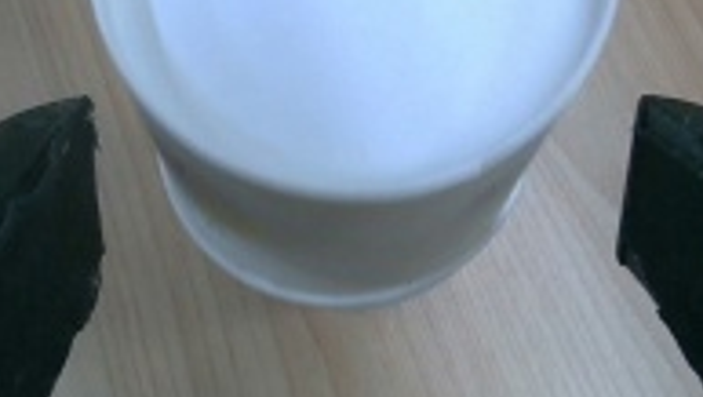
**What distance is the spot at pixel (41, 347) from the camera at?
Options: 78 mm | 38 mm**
78 mm

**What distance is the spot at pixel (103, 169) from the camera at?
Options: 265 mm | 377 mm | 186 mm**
265 mm

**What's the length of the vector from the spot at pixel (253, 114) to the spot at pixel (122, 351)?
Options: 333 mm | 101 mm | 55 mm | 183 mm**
183 mm

